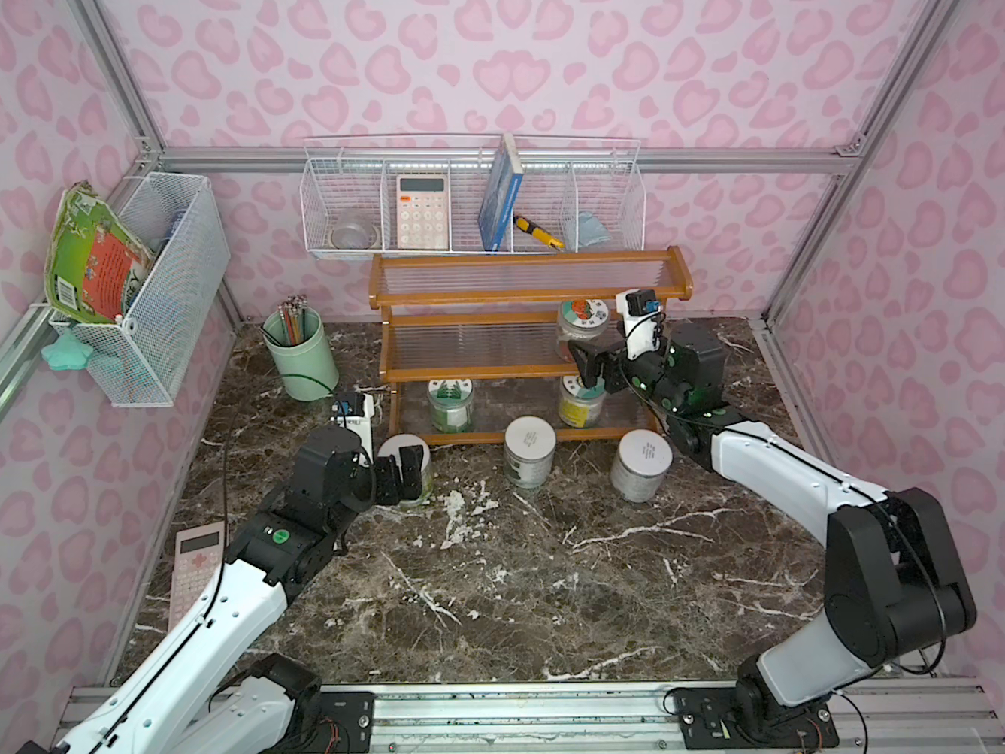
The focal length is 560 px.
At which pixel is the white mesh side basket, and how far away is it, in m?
(138, 358), 0.740 m
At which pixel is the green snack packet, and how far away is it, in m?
(95, 260), 0.752 m
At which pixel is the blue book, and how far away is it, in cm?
(497, 202), 90.5 cm
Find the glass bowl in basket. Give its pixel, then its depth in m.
(346, 235), 0.980 m
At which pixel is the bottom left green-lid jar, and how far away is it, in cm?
(450, 400), 97.4 cm
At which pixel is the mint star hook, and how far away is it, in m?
(68, 353), 0.637 m
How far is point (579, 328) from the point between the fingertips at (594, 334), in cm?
2.8
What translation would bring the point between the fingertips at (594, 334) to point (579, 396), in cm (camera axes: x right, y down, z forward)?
-0.6, 10.2, 9.6
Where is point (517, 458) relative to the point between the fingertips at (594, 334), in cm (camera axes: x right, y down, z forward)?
-11.7, 19.8, 3.4
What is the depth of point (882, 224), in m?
0.952
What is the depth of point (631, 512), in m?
0.941
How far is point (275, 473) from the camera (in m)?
0.998
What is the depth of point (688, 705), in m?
0.752
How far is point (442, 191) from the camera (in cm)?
95.5
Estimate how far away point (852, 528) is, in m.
0.457
